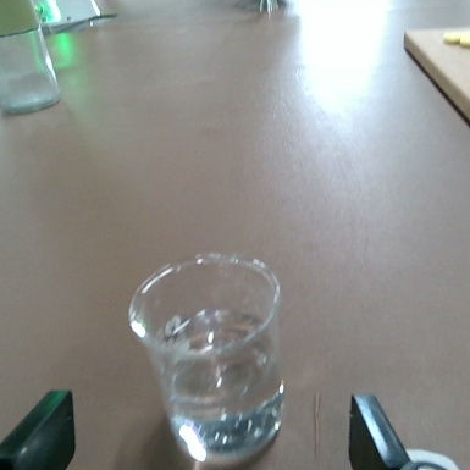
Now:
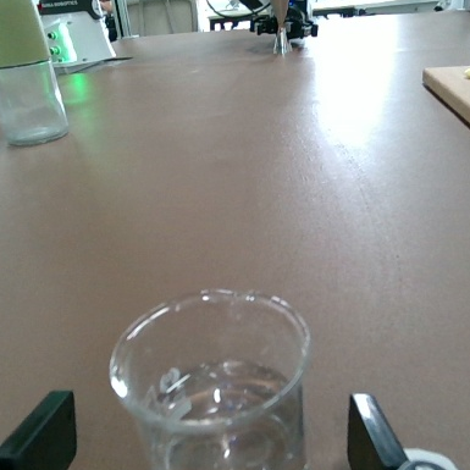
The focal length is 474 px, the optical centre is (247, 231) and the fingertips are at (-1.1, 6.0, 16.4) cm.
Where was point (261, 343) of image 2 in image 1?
[243, 295]
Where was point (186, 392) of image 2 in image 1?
[186, 335]
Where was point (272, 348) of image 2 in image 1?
[252, 298]
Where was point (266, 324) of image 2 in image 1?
[247, 280]
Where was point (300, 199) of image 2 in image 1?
[282, 166]
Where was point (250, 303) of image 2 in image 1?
[235, 265]
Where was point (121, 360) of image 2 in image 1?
[137, 309]
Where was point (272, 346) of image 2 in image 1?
[252, 297]
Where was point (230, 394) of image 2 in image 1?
[220, 336]
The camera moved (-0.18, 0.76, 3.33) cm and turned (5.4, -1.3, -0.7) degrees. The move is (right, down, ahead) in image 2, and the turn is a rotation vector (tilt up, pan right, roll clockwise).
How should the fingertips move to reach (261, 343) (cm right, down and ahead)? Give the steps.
In image 1: (243, 295)
Lens distortion: small
With the camera's turn undone = (243, 295) rotated by (-5.4, 1.3, 0.7) degrees = (253, 341)
Shift in x = 253 - 261 = -8 px, too small to triangulate
Depth ≈ 19.0 cm
Right of the camera = (x - centre x) * depth / focal length = (261 - 247) * 19.0 / 474 = 0.6 cm
Down from the camera = (y - centre y) * depth / focal length = (343 - 231) * 19.0 / 474 = 4.5 cm
From the fingertips = (right, down, depth) - fingertips = (0.6, 4.5, 19.0) - (-1.1, 6.0, 16.4) = (1.7, -1.5, 2.6) cm
Is that point where the fingertips would close? no
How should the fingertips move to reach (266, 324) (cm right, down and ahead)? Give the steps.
In image 1: (247, 280)
Lens distortion: small
With the camera's turn undone = (247, 280) rotated by (-5.4, 1.3, 0.7) degrees = (257, 326)
Shift in x = 257 - 266 = -9 px, too small to triangulate
Depth ≈ 19.9 cm
Right of the camera = (x - centre x) * depth / focal length = (266 - 247) * 19.9 / 474 = 0.8 cm
Down from the camera = (y - centre y) * depth / focal length = (324 - 231) * 19.9 / 474 = 3.9 cm
From the fingertips = (right, down, depth) - fingertips = (0.8, 3.9, 19.9) - (-1.1, 6.0, 16.4) = (1.9, -2.1, 3.5) cm
Is that point where the fingertips would close? no
